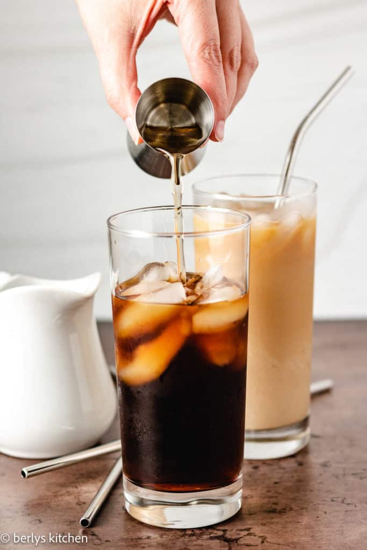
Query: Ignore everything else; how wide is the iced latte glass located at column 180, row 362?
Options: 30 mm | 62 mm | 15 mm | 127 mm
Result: 62 mm
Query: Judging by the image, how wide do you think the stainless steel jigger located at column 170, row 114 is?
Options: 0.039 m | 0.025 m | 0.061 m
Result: 0.039 m
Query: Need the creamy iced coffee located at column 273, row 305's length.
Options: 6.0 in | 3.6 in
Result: 6.0 in
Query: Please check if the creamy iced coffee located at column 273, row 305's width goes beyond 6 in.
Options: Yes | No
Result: No
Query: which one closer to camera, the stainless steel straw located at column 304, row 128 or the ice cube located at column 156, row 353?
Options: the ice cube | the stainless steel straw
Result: the ice cube
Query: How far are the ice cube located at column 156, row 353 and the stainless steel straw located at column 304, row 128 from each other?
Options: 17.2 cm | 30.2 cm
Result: 17.2 cm
